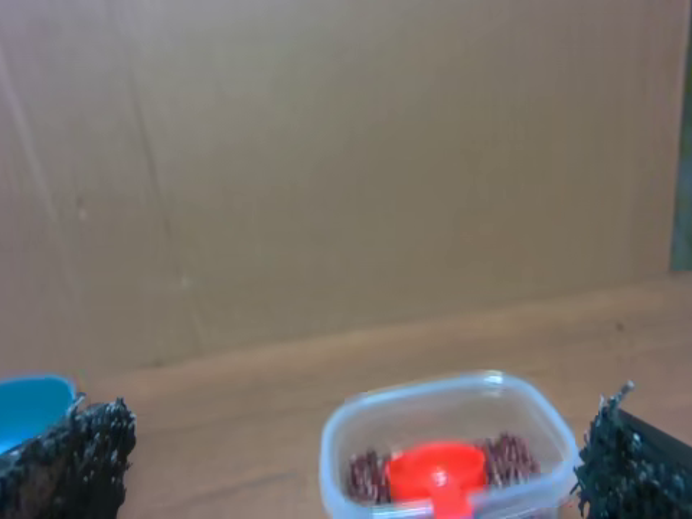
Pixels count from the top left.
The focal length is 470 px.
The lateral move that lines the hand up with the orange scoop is forty-eight millimetres to the right.
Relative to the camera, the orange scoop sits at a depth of three hundred twenty millimetres.
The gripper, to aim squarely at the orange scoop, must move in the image down.
